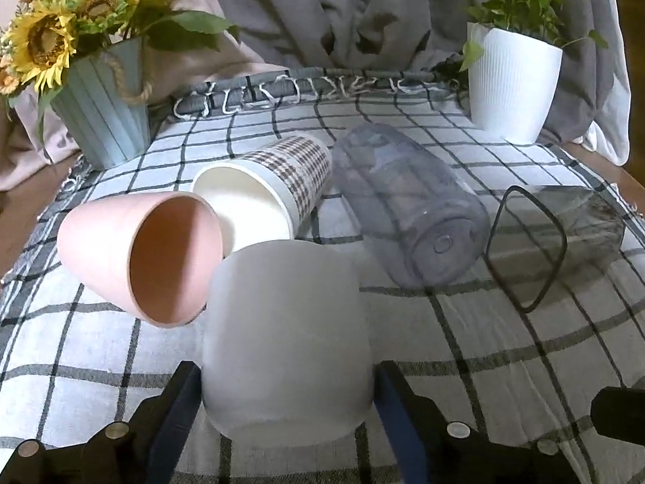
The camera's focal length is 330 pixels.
1. With two side-by-side cameras at this spot, which would have the smaller pixel offset between views: the white cup seen at (286, 350) or the pink cup seen at (147, 251)?
(A) the white cup
(B) the pink cup
(B)
2. If you read the image row by row starting at the bottom edge, which of the white potted plant seen at (513, 47) or the pink cup seen at (147, 251) comes up first?
(A) the pink cup
(B) the white potted plant
(A)
3. If a loop walks image rows from top to bottom, which of the pink cup seen at (147, 251) or the white potted plant seen at (513, 47) does it hit last?
(A) the white potted plant
(B) the pink cup
(B)
4. If they were matching objects, which would take up more pixels in this wrist-camera shot, the pink cup seen at (147, 251) or the white cup seen at (286, 350)?
(A) the white cup
(B) the pink cup
(A)
5. If the white potted plant seen at (513, 47) had been mistakenly moved to exactly where the white cup seen at (286, 350) is, which way would it need to go back in the image, right or left?
(A) left
(B) right
(B)
